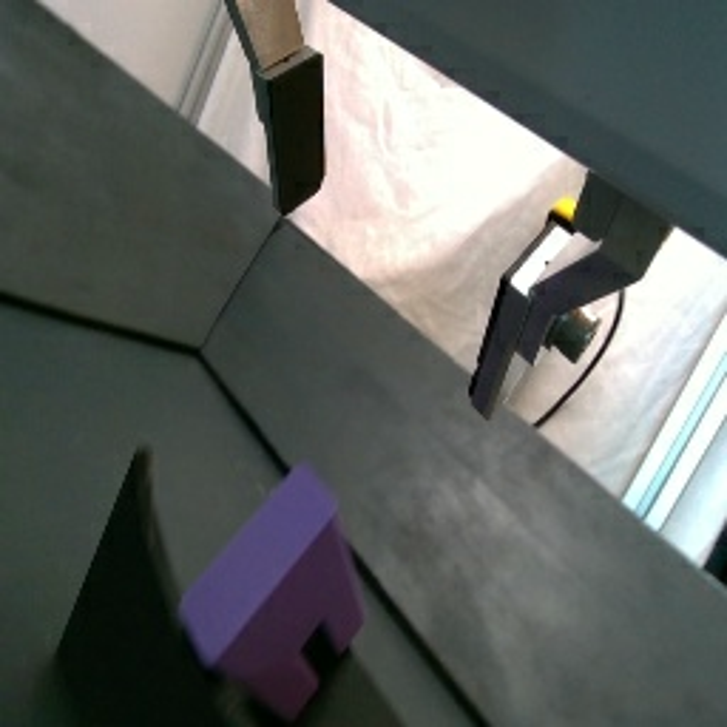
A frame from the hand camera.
[request] I'd like the distance from the camera to the point at (x=452, y=433).
[reply] ~43 centimetres
[request] Which object has the greater depth, the point at (x=325, y=416) or the point at (x=95, y=702)?
[reply] the point at (x=325, y=416)
[request] What's the distance from my viewpoint to the point at (x=83, y=626)?
[reply] ~17 centimetres
[request] Can you tell how much farther the camera is from the point at (x=708, y=464) than from the point at (x=609, y=203)?
[reply] ~35 centimetres
[request] For this image, determine the depth of the point at (x=274, y=535).
[reply] ~15 centimetres
[request] How far from the point at (x=325, y=416) is the point at (x=274, y=535)?
[reply] ~30 centimetres
